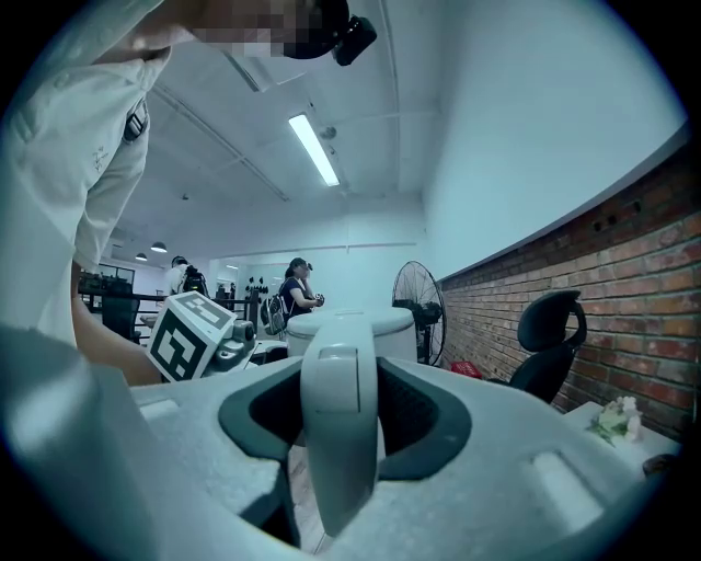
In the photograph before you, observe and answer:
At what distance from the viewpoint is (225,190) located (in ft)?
7.44

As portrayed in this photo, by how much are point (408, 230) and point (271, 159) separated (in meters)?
2.28

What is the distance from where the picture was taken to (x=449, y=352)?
1634 mm

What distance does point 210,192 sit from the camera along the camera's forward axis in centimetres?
229.0

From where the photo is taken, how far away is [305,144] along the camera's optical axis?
1512mm

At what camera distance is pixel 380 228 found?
9.107 feet

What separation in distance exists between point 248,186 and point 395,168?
2.29 m

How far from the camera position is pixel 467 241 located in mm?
996

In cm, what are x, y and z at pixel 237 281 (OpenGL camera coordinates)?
(-252.4, 0.2, -336.8)

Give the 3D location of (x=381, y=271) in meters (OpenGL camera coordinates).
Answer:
(0.563, 0.170, -2.813)

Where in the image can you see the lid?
[348, 320]

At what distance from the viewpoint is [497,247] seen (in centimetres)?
69.0

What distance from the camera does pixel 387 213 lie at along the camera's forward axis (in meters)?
2.57

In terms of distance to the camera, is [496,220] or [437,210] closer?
[496,220]

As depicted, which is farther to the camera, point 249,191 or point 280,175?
point 249,191

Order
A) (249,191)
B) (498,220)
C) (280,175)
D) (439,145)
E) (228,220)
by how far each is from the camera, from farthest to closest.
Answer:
(228,220)
(249,191)
(280,175)
(439,145)
(498,220)

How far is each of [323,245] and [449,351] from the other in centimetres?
250.3

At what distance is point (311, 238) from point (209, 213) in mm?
2357
